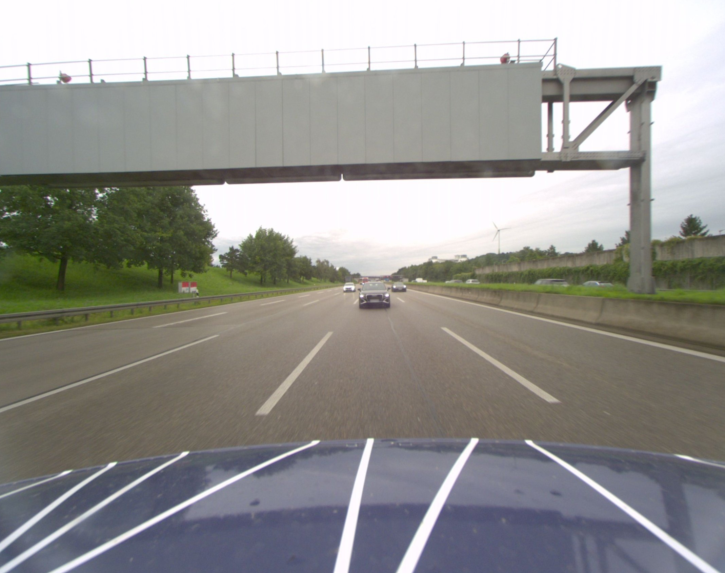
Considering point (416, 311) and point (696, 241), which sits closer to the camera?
point (416, 311)

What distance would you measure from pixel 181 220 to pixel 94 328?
21461 millimetres

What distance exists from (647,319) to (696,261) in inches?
1539

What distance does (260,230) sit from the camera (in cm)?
6846

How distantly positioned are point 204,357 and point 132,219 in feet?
84.6

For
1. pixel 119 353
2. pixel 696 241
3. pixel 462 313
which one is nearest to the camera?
pixel 119 353

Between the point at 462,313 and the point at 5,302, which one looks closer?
the point at 462,313

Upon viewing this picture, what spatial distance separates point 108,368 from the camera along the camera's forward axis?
265 inches

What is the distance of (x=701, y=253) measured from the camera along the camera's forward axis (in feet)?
108

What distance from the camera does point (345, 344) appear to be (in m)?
8.23

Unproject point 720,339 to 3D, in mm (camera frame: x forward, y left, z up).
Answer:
(5689, -6834, -1019)

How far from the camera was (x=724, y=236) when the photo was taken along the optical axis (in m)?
30.5

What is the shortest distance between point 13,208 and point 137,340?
71.5ft

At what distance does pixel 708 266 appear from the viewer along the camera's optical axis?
31.2m

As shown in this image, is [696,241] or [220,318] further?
[696,241]

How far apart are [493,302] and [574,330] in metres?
8.04

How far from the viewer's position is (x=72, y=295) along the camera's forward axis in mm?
24820

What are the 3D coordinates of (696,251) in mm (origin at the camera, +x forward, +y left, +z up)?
(33267, -37305, 3938)

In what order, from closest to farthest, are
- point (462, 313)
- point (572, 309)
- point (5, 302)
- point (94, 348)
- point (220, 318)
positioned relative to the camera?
point (94, 348)
point (572, 309)
point (462, 313)
point (220, 318)
point (5, 302)

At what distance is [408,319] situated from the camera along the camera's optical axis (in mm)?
12746

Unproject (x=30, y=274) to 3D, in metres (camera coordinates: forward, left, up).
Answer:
(26.30, 27.34, 1.00)

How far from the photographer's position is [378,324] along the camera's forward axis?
11.7 metres

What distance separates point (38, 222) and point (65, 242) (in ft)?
11.8
